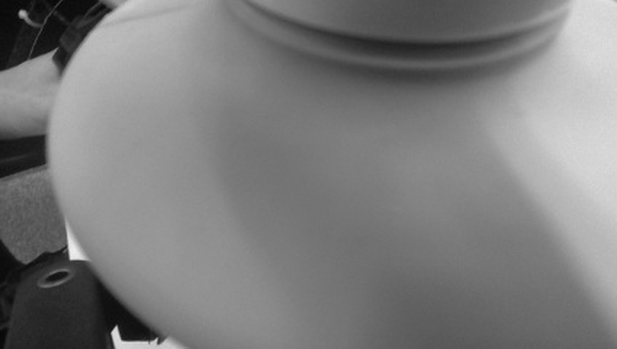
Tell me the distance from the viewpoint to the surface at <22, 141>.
296 mm

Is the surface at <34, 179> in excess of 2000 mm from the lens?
No

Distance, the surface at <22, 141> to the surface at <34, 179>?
1096 mm

